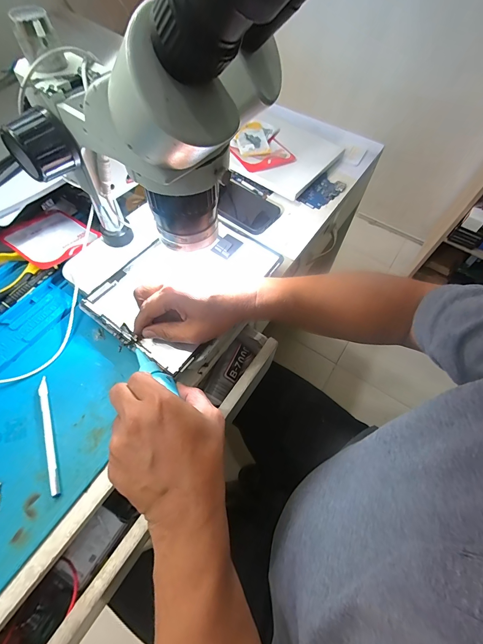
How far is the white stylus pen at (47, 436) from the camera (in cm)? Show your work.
Edge pixels: (41, 379), (56, 497)
True size across the view ≈ 13.5 cm
Size in the image = √((56 − 41)² + (497 − 379)²) = 119 px
Focal length ≈ 300 px
Depth = focal length × true size / size in the image = 300 × 13.5 / 119 = 34.0 cm
